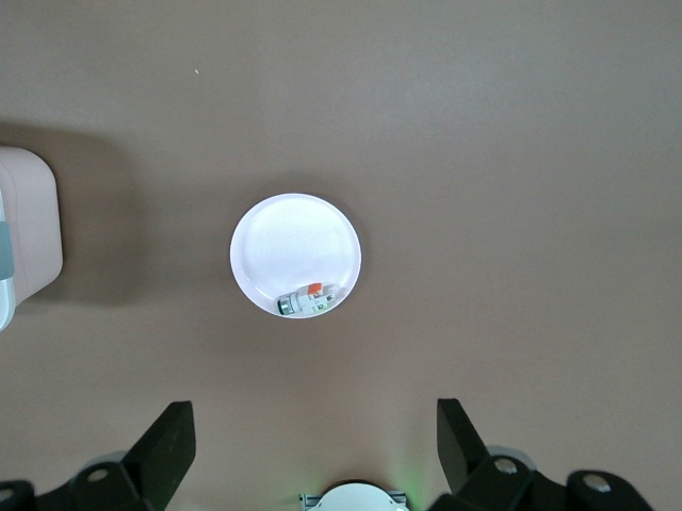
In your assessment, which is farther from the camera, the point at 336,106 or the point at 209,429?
the point at 209,429

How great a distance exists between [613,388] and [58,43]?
94.2 cm

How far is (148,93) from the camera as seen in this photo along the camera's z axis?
0.536 meters

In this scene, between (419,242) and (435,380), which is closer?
(419,242)

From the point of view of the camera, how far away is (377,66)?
52.5cm

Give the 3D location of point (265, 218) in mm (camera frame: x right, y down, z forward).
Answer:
(-108, -54, 577)

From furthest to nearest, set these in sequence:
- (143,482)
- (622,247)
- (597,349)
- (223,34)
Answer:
(597,349) > (622,247) > (223,34) > (143,482)

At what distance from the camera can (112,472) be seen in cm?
10.5

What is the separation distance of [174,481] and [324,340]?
51.0 centimetres

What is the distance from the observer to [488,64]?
522 millimetres

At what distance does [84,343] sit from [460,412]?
0.680 m

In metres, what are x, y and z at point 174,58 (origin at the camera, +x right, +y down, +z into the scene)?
(-0.216, -0.255, 0.524)

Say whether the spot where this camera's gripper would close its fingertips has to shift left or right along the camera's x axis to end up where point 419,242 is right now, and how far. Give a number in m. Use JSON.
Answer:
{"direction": "right", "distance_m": 0.119}

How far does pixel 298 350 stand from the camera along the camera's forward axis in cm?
64.1

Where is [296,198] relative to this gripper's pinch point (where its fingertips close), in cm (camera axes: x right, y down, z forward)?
(-5.2, -14.0, 39.9)

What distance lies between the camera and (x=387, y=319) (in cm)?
62.5

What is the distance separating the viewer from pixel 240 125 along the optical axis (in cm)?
54.7

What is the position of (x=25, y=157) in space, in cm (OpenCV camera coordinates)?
(-40.6, -12.8, 52.1)

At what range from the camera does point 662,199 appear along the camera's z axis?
0.569 metres

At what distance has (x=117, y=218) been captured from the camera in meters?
0.584

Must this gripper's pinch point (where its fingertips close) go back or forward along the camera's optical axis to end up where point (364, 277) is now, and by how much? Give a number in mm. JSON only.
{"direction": "forward", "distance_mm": 443}

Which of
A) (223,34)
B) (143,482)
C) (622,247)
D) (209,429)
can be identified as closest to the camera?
(143,482)

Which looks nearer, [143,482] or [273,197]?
[143,482]

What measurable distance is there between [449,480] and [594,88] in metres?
0.573

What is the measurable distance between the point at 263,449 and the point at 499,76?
67.5 centimetres

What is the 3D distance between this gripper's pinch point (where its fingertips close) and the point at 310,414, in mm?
550

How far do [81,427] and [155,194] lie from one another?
0.431 meters
